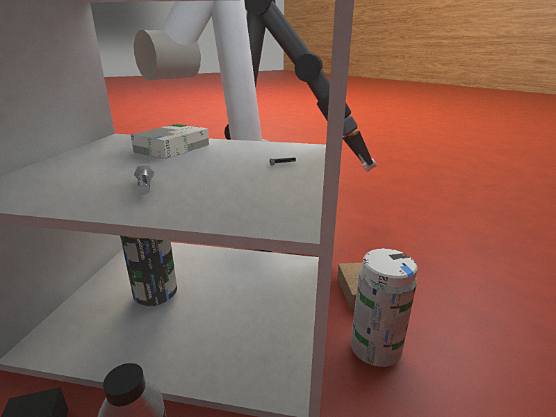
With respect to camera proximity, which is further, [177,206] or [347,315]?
[347,315]

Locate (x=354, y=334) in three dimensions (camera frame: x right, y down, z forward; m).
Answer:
(0.096, 0.157, 0.437)

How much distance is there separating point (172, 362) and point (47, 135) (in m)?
0.339

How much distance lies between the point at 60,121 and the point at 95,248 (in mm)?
210

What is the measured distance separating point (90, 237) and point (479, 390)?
584 millimetres

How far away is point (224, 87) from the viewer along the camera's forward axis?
25.42 inches

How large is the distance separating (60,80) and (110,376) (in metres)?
0.404

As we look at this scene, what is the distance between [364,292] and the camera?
401 millimetres

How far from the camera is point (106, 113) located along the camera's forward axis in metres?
0.583

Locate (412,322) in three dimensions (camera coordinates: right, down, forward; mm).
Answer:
(193, 163, 504)

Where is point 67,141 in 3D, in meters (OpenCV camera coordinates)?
(-0.302, -0.096, 0.505)

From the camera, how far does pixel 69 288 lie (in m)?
0.531

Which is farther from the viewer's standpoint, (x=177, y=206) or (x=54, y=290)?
(x=54, y=290)

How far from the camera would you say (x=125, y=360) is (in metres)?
0.427

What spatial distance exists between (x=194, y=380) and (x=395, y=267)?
0.262 meters

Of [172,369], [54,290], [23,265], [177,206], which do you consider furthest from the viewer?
[54,290]

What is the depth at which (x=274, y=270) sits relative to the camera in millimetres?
600

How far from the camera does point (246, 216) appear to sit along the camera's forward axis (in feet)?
1.039

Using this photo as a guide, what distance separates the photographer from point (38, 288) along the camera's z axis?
1.558 feet

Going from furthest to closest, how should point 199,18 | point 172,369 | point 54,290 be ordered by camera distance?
1. point 199,18
2. point 54,290
3. point 172,369

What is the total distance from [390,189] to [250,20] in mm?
557

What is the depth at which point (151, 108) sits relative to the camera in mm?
2196

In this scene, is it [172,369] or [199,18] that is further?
[199,18]
